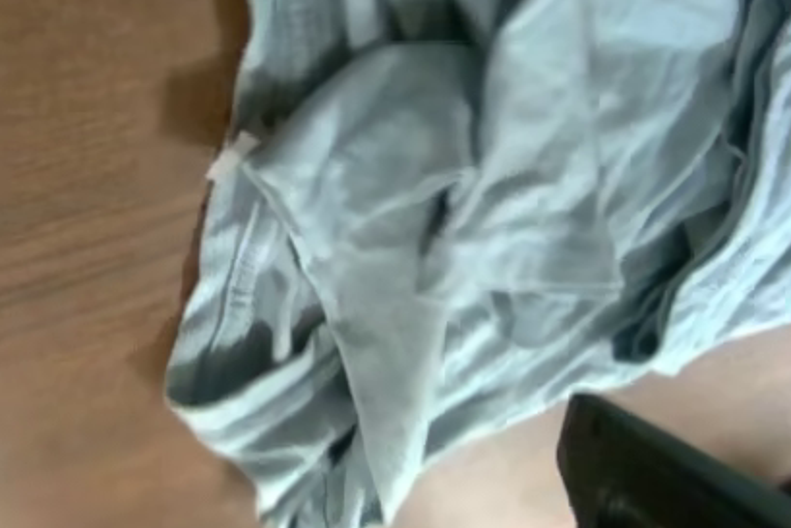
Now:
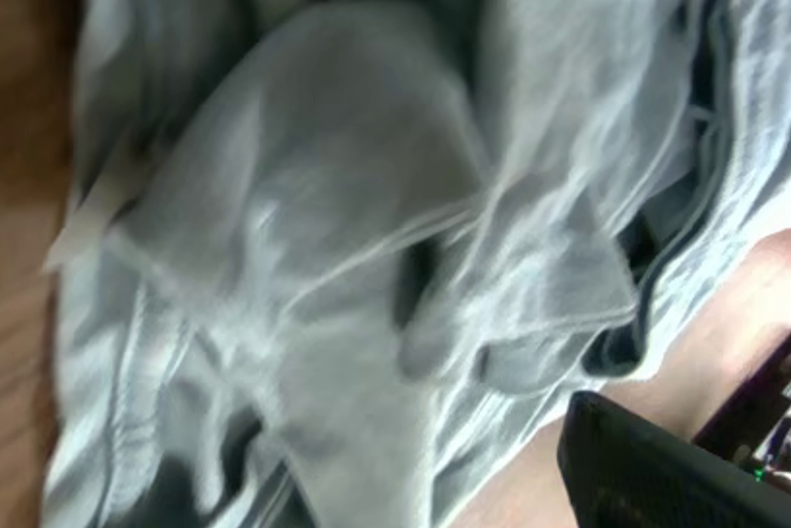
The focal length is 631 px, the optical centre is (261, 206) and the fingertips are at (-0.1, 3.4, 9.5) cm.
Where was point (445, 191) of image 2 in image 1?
[444, 168]
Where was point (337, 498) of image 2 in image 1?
[368, 374]
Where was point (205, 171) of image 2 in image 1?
[302, 135]
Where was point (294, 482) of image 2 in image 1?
[341, 361]
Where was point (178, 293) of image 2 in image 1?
[277, 205]
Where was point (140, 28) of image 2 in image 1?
[275, 51]
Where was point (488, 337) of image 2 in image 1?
[488, 282]
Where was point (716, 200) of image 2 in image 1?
[739, 224]
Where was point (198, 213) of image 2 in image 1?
[294, 158]
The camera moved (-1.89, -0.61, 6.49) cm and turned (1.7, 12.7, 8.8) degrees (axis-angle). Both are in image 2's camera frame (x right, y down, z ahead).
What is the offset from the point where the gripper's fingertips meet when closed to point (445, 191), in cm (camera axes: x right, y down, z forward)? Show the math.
Match in image 1: (444, 168)
Lens distortion: small
Without the rotation = (444, 168) rotated by (-1.7, -12.7, -8.8) degrees = (293, 172)
Parallax in x = 293 - 445 = -152 px
Pixels from centre = 293 - 261 = 32 px
Depth = (focal length × move right - pixels from centre × move ahead) / parallax = (631 × (-1.89) - 32 × 6.49) / (-152) = (-1192.59 - 207.68) / (-152) = -1400.27 / (-152) = 9.2 cm
Right of the camera = (x - centre x) × depth / focal length = (445 - 261) × 9.2 / 631 = 2.7 cm
Down from the camera = (y - centre y) × depth / focal length = (191 - 206) × 9.2 / 631 = -0.2 cm
Offset = (right, down, depth) - fingertips = (2.7, -0.2, 9.2) - (-0.1, 3.4, 9.5) = (2.8, -3.6, -0.3) cm
Would closing now pinch that exact spot? no
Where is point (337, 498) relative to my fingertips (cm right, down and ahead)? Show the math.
Match in image 1: (368, 374)
Lens distortion: small
Without the rotation = (368, 374) rotated by (-1.7, -12.7, -8.8) degrees = (254, 384)
Parallax in y = 384 - 498 = -114 px
Pixels from centre = 384 - 206 = 178 px
Depth = (focal length × move down - pixels from centre × move ahead) / parallax = (631 × (-0.61) - 178 × 6.49) / (-114) = (-384.91 - 1155.22) / (-114) = -1540.13 / (-114) = 13.5 cm
Right of the camera = (x - centre x) × depth / focal length = (337 - 261) × 13.5 / 631 = 1.6 cm
Down from the camera = (y - centre y) × depth / focal length = (498 - 206) × 13.5 / 631 = 6.2 cm
Offset = (right, down, depth) - fingertips = (1.6, 6.2, 13.5) - (-0.1, 3.4, 9.5) = (1.7, 2.8, 4.0) cm
Would closing now pinch that exact spot? no
